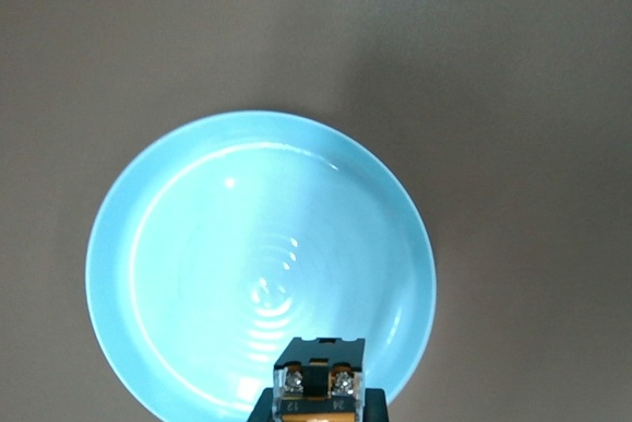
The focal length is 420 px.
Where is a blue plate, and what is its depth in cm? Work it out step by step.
Position in the image: (253, 232)
Opposite edges: (88, 300), (425, 232)
Size in pixels = √((425 − 88)² + (300 − 232)²) = 344 px
Physical size ≈ 18.4 cm
Depth = focal length × physical size / size in pixels = 420 × 18.4 / 344 = 22.5 cm
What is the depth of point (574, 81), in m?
0.23
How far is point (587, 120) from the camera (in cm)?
23.3
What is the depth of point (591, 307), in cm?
25.1
